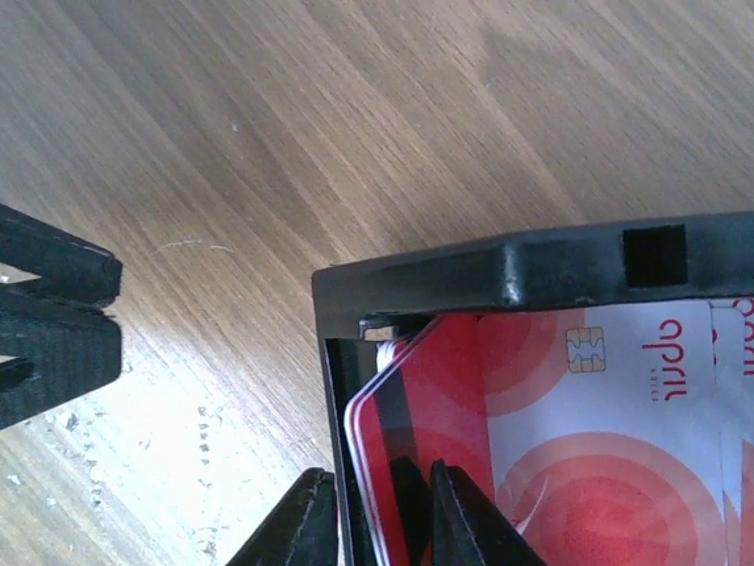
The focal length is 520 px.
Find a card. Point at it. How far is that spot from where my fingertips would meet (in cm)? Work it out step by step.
Where the fingertips would meet: pixel (383, 495), depth ≈ 9.6 cm
Card: pixel (605, 421), depth ≈ 12.5 cm
Ahead = object depth - fingertip depth = 12.5 - 9.6 = 2.9 cm
Right of the fingertips ≈ 5.4 cm
Down from the fingertips ≈ -0.8 cm
Straight-line distance = √(ahead² + right² + down²) = √(2.9² + 5.4² + (-0.8)²) = 6.2 cm
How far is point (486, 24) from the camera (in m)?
0.133
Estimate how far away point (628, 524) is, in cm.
12.7
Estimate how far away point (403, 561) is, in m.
0.092
